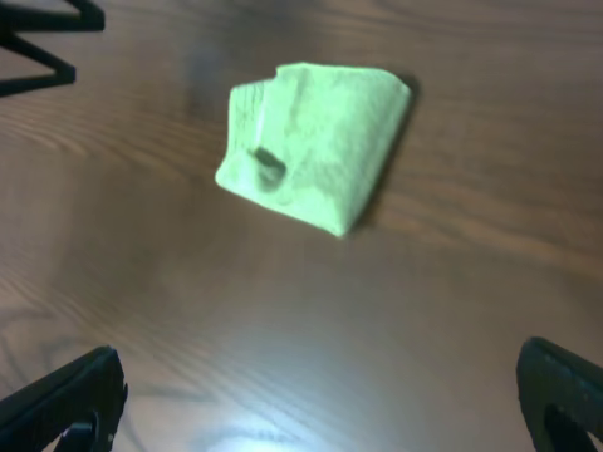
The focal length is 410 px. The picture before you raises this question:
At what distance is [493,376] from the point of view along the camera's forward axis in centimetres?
28.0

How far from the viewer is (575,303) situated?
276 millimetres

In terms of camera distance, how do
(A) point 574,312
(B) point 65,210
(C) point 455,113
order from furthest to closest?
(B) point 65,210, (C) point 455,113, (A) point 574,312

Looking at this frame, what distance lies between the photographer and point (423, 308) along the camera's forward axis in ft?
1.02

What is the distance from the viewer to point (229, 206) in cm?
40.4

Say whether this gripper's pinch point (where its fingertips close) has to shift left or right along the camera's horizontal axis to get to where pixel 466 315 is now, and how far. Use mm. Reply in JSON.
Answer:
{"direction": "right", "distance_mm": 120}

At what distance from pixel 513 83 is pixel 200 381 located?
37.1 centimetres

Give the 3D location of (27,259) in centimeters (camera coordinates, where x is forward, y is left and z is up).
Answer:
(48.2, 32.2, -3.9)

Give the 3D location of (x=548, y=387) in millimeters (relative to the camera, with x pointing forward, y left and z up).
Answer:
(78, -48, -31)

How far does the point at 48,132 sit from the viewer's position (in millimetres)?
545

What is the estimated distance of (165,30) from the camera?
526 mm

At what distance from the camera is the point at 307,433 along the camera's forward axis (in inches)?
12.30

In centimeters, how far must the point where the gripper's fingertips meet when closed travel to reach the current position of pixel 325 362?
24.2

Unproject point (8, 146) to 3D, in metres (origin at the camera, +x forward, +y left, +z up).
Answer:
(0.568, 0.406, 0.111)

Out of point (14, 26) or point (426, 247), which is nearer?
point (14, 26)

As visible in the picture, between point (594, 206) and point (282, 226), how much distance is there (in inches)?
9.75

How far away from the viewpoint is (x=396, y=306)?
1.044 ft

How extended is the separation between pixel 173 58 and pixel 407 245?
14.68 inches

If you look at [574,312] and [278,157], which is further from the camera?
[278,157]

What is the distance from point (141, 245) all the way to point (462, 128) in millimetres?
332

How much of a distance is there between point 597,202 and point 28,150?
2.105 ft

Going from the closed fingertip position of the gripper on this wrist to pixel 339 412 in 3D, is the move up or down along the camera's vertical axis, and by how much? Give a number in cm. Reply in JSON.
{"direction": "down", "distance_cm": 10.7}

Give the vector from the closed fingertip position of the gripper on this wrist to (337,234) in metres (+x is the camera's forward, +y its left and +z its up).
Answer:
(0.233, -0.027, 0.028)

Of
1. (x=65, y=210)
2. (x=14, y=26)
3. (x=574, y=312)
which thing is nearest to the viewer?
(x=14, y=26)

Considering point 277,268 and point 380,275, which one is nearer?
point 380,275

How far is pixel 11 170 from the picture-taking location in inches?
21.51

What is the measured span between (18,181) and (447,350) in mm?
553
